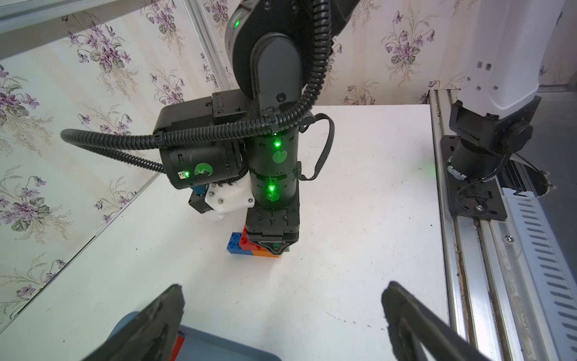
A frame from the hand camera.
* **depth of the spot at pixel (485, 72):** 25.4 cm
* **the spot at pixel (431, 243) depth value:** 31.9 cm
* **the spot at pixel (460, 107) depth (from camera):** 30.9 cm
